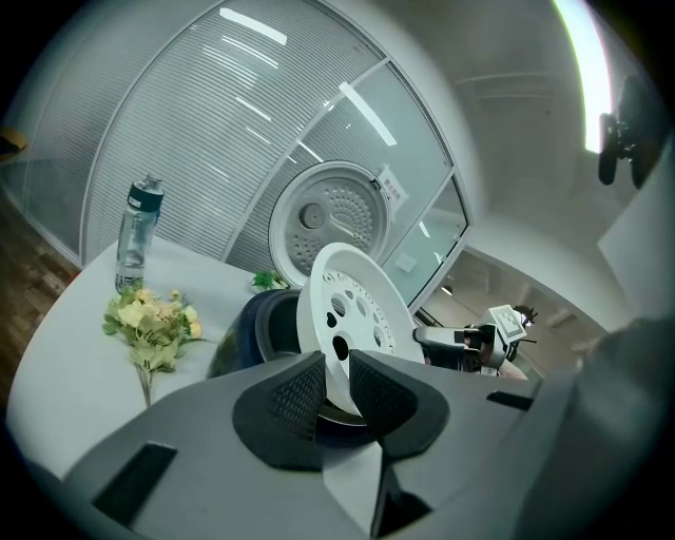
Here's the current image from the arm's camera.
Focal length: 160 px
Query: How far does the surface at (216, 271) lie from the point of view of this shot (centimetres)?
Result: 39.2 centimetres.
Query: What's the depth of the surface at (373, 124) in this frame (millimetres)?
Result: 824 millimetres.
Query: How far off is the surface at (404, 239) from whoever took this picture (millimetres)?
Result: 1435 millimetres.
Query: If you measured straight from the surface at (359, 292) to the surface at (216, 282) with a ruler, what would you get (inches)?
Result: 15.1 inches.
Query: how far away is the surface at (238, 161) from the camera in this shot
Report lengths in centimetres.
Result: 66.9 centimetres.
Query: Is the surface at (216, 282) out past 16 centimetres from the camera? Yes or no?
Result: Yes.
